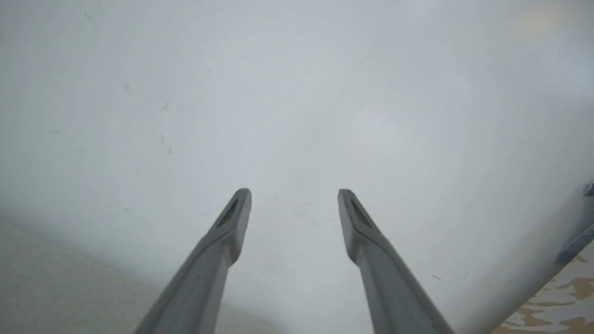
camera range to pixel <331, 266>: 0.482 m
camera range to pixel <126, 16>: 0.303 m
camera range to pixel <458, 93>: 0.383 m
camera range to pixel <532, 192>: 0.457 m
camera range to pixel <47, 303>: 0.256 m
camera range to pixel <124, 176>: 0.382 m
